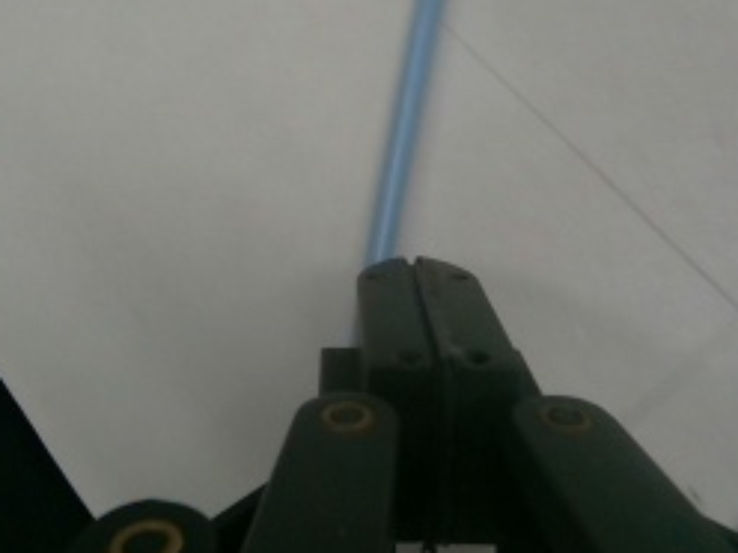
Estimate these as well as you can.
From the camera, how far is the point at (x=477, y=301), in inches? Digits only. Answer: 3.3
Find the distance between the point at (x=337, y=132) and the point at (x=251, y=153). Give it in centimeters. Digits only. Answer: 1.7
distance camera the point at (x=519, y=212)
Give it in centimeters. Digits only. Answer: 11.3
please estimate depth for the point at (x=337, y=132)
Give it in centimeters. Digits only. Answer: 12.1
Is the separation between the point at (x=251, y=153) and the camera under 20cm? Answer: yes
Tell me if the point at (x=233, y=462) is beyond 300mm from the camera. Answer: no
